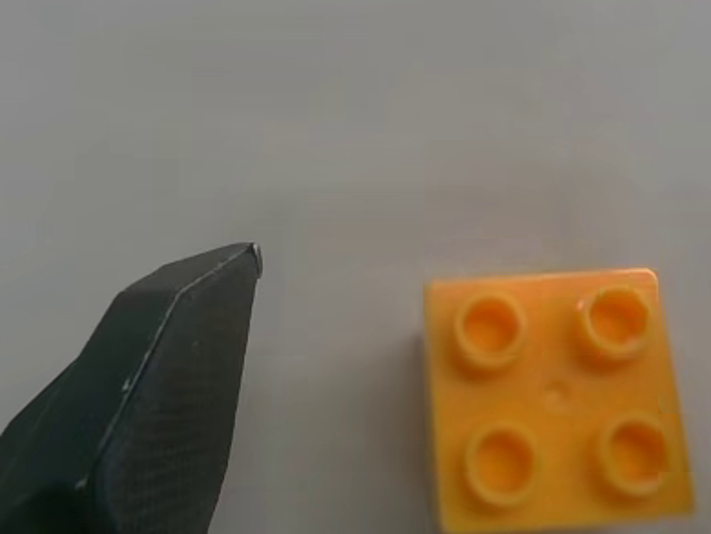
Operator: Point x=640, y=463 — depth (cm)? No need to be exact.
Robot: 9
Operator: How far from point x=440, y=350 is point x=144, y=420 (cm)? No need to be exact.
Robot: 4
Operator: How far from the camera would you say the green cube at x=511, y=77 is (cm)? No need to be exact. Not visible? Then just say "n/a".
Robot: n/a
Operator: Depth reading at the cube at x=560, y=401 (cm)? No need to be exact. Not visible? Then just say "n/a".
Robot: 9
